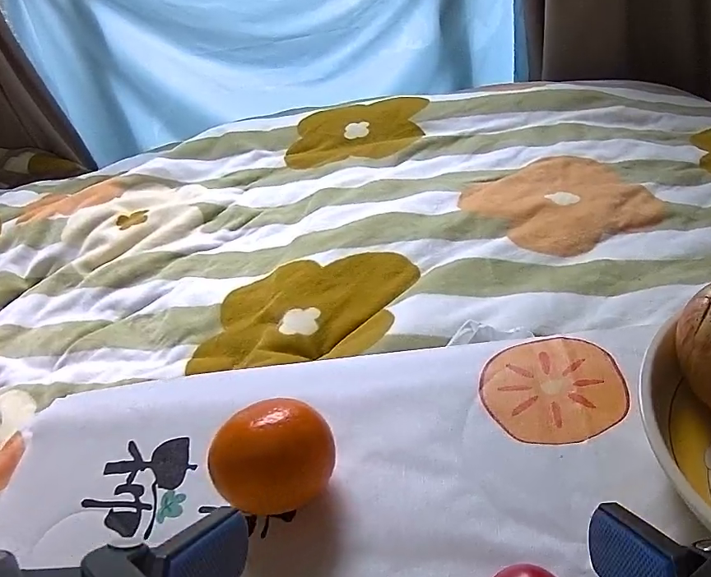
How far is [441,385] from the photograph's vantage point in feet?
1.137

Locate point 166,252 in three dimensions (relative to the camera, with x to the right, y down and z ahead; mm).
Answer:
(-304, -63, 958)

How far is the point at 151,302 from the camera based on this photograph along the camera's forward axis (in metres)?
0.864

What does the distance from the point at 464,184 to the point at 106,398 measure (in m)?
0.681

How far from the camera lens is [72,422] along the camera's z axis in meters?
0.381

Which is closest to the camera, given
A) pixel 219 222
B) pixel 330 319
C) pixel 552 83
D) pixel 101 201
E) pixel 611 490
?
pixel 611 490

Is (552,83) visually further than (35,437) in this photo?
Yes

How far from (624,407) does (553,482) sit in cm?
6.5

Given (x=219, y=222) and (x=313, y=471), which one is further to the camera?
(x=219, y=222)

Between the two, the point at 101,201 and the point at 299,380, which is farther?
the point at 101,201

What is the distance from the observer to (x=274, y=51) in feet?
4.967

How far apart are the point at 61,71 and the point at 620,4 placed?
1.454 metres

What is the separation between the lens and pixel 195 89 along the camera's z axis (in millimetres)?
1555

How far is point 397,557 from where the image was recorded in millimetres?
260

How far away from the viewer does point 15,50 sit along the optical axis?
1.373 m

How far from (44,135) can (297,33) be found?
74.4 centimetres

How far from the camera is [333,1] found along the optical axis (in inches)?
57.14

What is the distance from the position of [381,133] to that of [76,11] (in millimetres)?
970

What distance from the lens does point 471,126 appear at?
1106 millimetres

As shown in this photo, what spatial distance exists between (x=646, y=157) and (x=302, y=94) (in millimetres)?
936

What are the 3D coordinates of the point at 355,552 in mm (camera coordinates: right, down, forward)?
(-1, 122, 267)

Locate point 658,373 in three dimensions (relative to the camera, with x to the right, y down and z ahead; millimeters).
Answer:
(153, 40, 282)

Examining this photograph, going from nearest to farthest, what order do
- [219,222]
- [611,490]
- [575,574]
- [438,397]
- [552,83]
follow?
[575,574], [611,490], [438,397], [219,222], [552,83]
